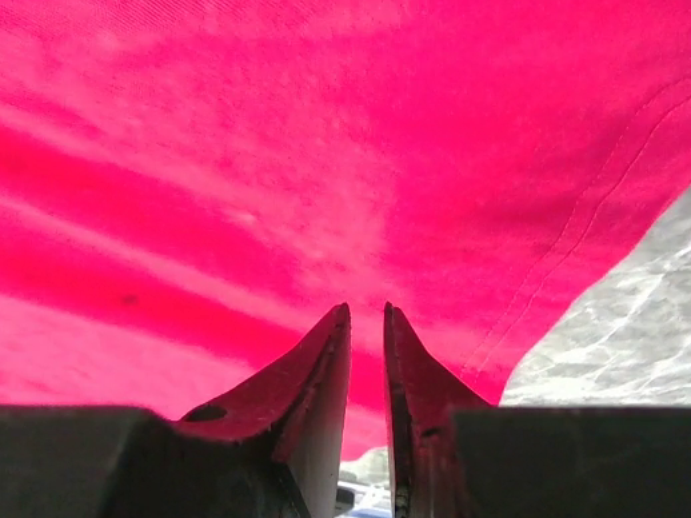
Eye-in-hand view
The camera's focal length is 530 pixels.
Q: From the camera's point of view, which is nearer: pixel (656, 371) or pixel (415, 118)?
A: pixel (415, 118)
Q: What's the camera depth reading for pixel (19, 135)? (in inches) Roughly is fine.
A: 6
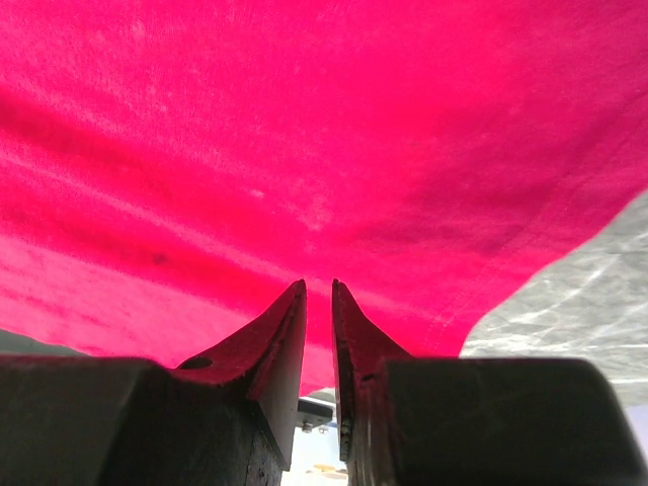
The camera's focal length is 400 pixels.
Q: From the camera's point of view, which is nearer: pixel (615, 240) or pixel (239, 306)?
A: pixel (615, 240)
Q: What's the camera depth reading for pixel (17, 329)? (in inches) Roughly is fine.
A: 11
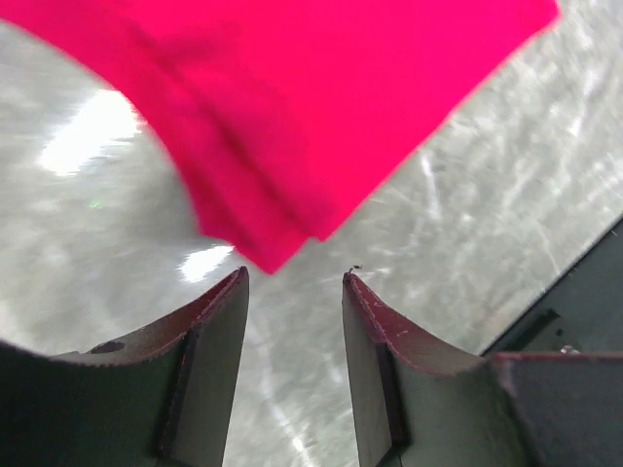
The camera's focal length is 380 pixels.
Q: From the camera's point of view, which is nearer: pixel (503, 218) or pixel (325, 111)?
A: pixel (325, 111)
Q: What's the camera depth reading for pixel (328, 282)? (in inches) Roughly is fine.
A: 9
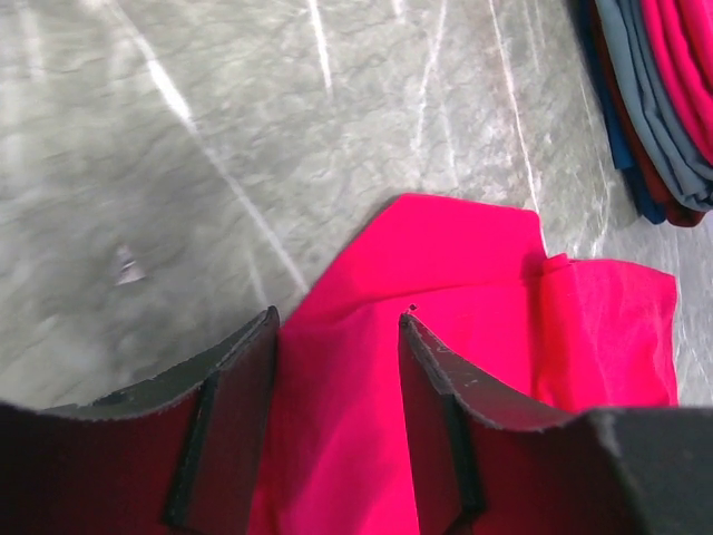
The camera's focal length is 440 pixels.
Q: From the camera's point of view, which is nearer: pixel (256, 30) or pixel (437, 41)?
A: pixel (256, 30)
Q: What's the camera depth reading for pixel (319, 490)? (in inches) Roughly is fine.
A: 6
